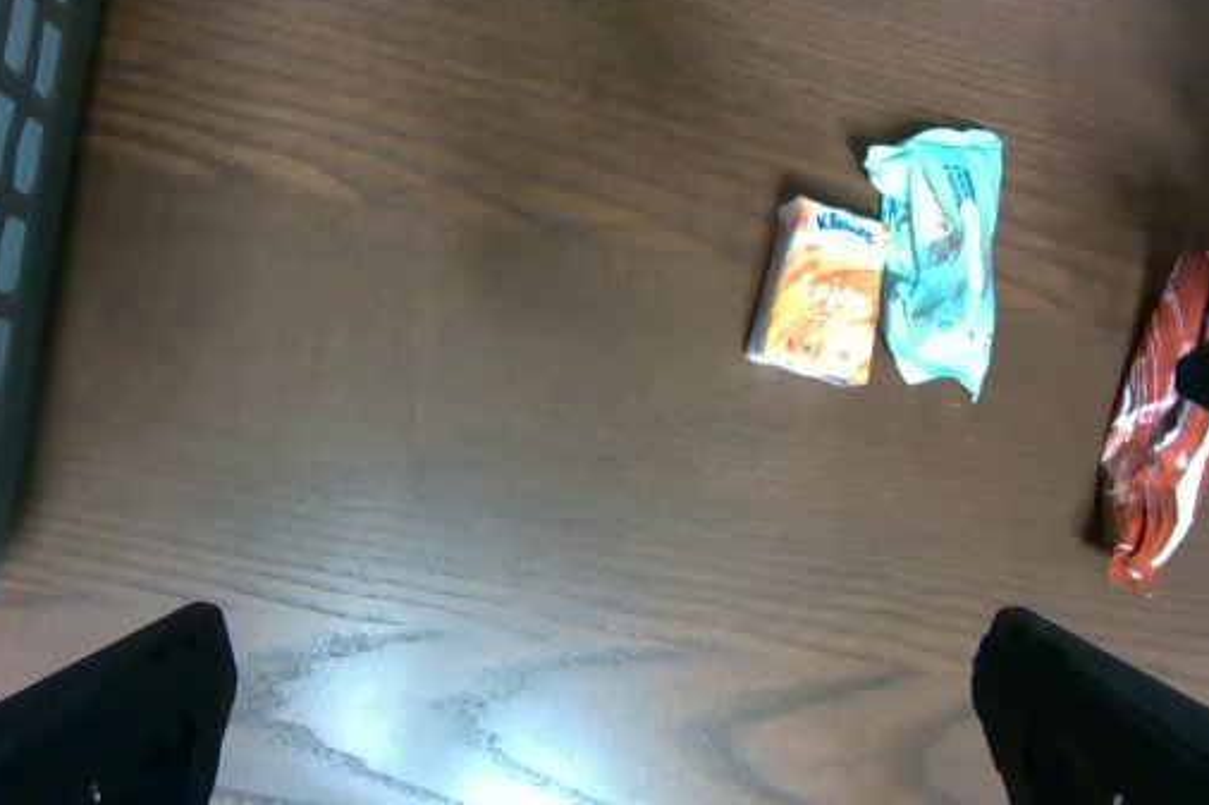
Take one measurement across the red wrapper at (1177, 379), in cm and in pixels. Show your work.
Real size ≈ 16.7 cm
Endpoints: (1126, 584), (1208, 255)
Size in pixels = √((1208 − 1126)² + (584 − 255)²) = 339 px
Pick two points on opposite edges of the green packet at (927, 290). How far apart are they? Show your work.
Real size ≈ 11.1 cm
Endpoints: (924, 381), (935, 130)
Size in pixels = √((935 − 924)² + (381 − 130)²) = 251 px
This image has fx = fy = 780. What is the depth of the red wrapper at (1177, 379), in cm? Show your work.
Distance = focal length × real size ÷ size in pixels = 780 × 16.7 ÷ 339 = 38.4 cm
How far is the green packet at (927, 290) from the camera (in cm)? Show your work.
Distance = focal length × real size ÷ size in pixels = 780 × 11.1 ÷ 251 = 34.5 cm
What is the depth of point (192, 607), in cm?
9.0
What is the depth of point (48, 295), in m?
0.320
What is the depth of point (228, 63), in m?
0.336
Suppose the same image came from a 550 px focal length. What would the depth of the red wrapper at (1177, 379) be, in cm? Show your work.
Distance = focal length × real size ÷ size in pixels = 550 × 16.7 ÷ 339 = 27.1 cm
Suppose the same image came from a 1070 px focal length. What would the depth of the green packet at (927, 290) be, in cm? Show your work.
Distance = focal length × real size ÷ size in pixels = 1070 × 11.1 ÷ 251 = 47.3 cm
